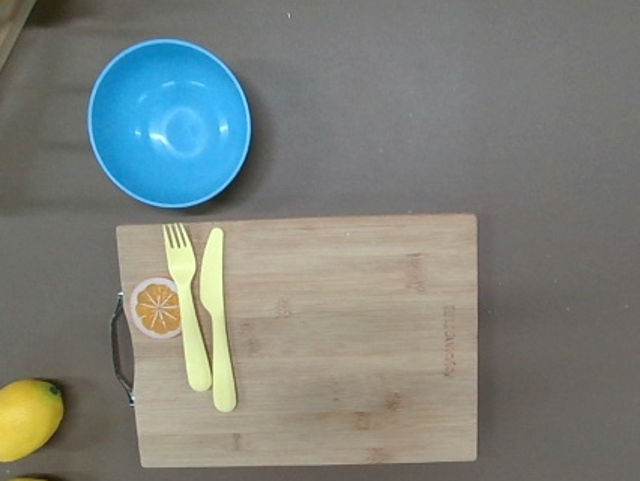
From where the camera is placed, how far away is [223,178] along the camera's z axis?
507mm

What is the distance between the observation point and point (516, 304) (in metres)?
0.532

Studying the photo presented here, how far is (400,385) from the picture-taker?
53.6 centimetres

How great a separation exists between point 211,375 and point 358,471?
0.568 feet

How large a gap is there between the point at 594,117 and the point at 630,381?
250 mm

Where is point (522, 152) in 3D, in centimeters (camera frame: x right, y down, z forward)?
(18.3, -7.9, 52.1)

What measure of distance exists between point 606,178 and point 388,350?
0.834ft

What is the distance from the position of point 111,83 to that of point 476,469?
482 millimetres

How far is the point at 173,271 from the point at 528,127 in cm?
34.6

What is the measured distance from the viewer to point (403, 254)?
52.5cm

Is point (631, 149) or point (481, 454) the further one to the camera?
point (481, 454)

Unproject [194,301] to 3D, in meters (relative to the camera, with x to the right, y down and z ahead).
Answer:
(-0.115, 0.057, 0.543)

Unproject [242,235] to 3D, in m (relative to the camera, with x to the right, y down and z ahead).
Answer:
(-0.069, -0.004, 0.538)

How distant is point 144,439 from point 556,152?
473 millimetres

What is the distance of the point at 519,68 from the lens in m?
0.516

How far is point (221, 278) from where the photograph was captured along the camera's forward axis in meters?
0.540

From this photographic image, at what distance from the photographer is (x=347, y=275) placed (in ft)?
1.745

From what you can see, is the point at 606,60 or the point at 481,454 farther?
the point at 481,454

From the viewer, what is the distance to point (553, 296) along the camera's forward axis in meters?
0.529

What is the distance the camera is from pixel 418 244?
1.716 ft
